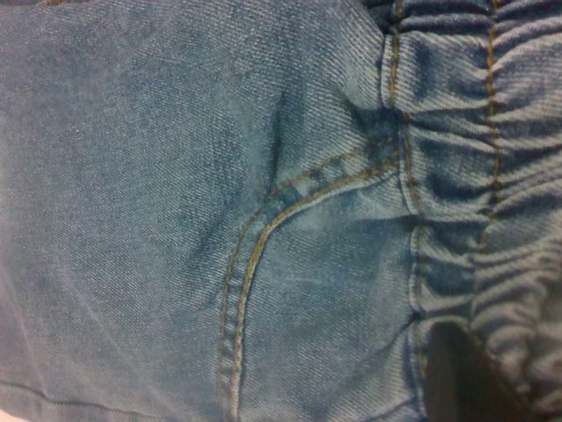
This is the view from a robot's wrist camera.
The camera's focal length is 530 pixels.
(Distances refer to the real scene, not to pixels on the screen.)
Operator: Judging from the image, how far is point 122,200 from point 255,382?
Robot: 8.2 centimetres
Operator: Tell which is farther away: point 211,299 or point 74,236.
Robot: point 74,236
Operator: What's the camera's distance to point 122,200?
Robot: 20.0 centimetres
